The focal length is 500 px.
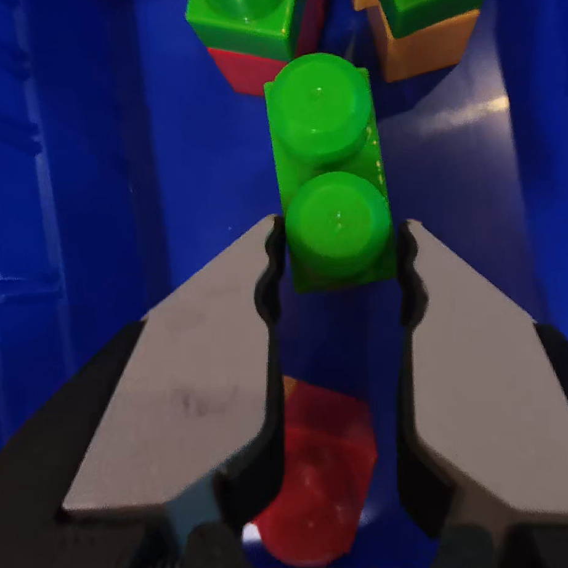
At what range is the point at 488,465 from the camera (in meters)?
0.066

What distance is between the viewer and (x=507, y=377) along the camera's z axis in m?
0.079

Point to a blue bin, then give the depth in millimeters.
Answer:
(8, 124), 156 millimeters

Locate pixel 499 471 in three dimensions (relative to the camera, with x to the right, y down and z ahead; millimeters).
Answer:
(30, 26, 65)

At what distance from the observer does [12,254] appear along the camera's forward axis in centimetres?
15.0

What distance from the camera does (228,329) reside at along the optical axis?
94 mm

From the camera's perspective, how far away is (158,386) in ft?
0.275

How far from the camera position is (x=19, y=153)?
0.158 m

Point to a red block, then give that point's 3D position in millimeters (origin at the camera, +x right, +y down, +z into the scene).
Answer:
(322, 477), at (11, 49, 128)

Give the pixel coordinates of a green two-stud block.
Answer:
[331, 175]

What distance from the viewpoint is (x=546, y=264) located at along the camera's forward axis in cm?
18.8

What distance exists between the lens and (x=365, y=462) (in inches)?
5.43
